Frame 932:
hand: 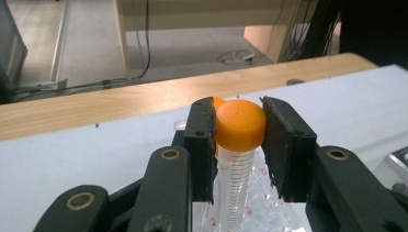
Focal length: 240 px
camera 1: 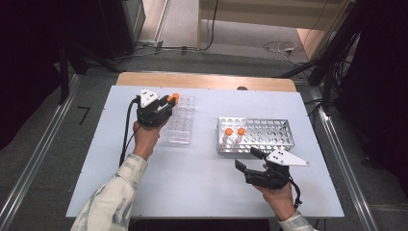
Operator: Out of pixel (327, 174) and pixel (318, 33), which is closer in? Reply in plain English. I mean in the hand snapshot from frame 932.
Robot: Measured from the camera, the closer of pixel (327, 174) and pixel (318, 33) is pixel (327, 174).
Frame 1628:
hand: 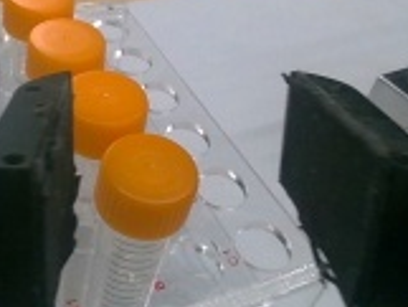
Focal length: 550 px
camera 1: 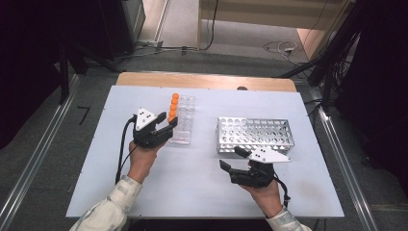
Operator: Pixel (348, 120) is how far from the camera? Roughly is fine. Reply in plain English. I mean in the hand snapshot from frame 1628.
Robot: Pixel (348, 120) has a depth from the camera of 0.1 m.
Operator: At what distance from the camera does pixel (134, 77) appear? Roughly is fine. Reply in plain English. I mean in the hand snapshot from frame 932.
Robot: The camera is separated from pixel (134, 77) by 1.6 m.
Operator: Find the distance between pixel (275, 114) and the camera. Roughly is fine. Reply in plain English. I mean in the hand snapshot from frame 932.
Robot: Seen from the camera, pixel (275, 114) lies at a depth of 0.1 m.
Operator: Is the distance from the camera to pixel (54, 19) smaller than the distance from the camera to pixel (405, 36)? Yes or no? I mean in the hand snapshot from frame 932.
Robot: no
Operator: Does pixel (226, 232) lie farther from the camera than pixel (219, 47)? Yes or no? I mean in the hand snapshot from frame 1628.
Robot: no
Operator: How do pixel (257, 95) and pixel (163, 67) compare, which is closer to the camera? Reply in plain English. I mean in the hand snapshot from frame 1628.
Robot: Of pixel (257, 95) and pixel (163, 67), the lower depth value goes to pixel (163, 67).
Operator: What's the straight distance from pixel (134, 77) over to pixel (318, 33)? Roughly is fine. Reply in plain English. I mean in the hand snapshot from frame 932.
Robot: The distance of pixel (134, 77) from pixel (318, 33) is about 1.2 m.
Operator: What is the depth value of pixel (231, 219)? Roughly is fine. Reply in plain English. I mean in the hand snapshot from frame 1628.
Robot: The estimated depth of pixel (231, 219) from the camera is 0.2 m.
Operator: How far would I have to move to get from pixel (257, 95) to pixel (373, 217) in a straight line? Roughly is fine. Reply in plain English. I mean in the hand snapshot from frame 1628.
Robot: As the crow flies, pixel (257, 95) to pixel (373, 217) is 0.3 m.
